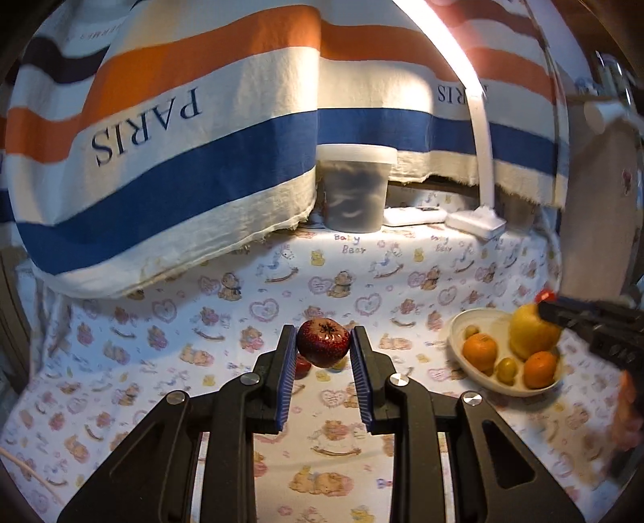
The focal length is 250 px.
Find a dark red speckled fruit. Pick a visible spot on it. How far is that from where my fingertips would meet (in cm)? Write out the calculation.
Where the fingertips would meet: pixel (320, 333), depth ≈ 13.1 cm
Dark red speckled fruit: pixel (323, 348), depth ≈ 10.7 cm
Ahead = object depth - fingertip depth = 10.7 - 13.1 = -2.4 cm
Right of the fingertips ≈ 0.1 cm
Down from the fingertips ≈ 0.1 cm
Distance = sqrt(ahead^2 + right^2 + down^2) = sqrt((-2.4)^2 + 0.1^2 + 0.1^2) = 2.4 cm
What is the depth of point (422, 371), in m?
0.263
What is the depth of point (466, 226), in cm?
32.3
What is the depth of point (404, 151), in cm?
31.0
